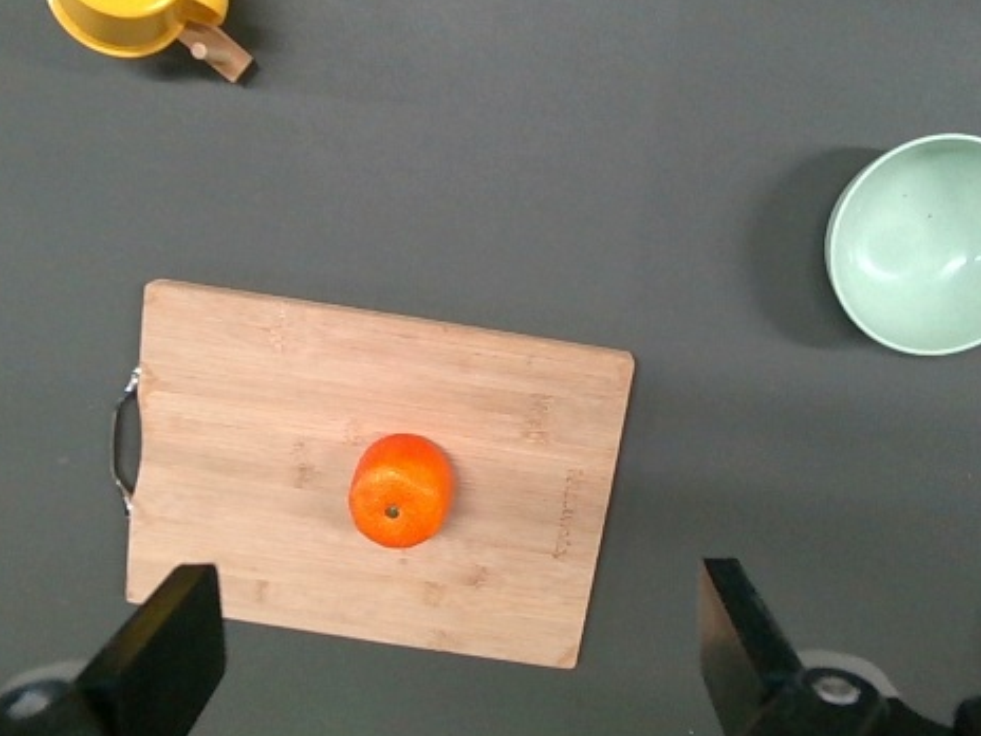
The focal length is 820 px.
If the orange at (404, 485) were reflected across the gripper in the camera view, which side of the gripper would it end up on, right or left?
1) left
2) right
2

Does hugging the left side of the frame give more or less clearance from the wooden cutting board at (267, 392) than hugging the right side?
1) more
2) less
2

If this photo were printed across a two-page spread, which page would the wooden cutting board at (267, 392) be on, left or right?
1) left
2) right
1

